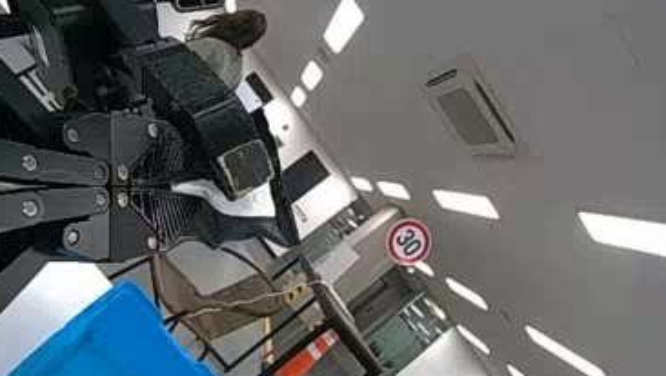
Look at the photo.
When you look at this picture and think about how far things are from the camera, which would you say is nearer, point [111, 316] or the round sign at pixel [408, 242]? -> point [111, 316]
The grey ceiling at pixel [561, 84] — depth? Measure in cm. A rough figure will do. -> 237
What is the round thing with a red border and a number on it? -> It is a sign that looks like a speed limit sign, with the number 30 on it.
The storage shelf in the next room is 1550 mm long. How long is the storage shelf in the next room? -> 1550 mm
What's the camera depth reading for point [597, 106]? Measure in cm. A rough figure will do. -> 225
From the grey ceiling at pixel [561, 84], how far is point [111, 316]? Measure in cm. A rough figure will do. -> 262
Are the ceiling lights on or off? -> The ceiling lights are on.
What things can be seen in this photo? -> A black robot gripper, a blue plastic object, a chair, a round sign, a person with long hair, ceiling lights and a ceiling vent unit are in view.
